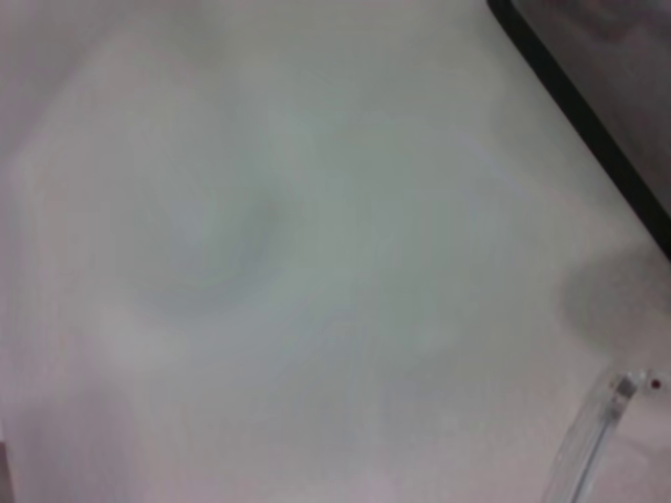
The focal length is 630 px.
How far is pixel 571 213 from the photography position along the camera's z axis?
0.228 m

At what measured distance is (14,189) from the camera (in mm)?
257

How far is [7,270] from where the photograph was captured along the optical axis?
0.247m

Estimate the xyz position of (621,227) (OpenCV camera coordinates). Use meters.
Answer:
(0.098, -0.009, 0.225)

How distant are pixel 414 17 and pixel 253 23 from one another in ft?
0.220

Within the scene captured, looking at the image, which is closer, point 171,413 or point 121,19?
point 171,413

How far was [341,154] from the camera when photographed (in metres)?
0.246

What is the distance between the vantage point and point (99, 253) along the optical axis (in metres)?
0.245

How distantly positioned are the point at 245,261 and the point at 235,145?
0.160ft

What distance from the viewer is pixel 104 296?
0.239 metres

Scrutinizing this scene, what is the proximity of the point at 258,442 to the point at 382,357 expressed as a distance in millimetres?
51

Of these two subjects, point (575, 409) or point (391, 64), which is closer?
point (575, 409)

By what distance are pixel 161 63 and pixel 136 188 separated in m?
0.056

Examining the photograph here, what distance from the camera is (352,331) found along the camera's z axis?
0.740 feet

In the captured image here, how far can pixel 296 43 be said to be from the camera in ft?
0.861

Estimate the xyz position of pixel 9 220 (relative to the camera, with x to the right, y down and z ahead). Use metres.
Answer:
(-0.131, -0.013, 0.253)

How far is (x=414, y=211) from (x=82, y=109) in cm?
14.4

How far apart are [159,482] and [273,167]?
0.396 feet

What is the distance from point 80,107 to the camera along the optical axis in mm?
265

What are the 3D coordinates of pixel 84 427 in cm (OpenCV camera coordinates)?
(-9.1, 6.1, 22.6)
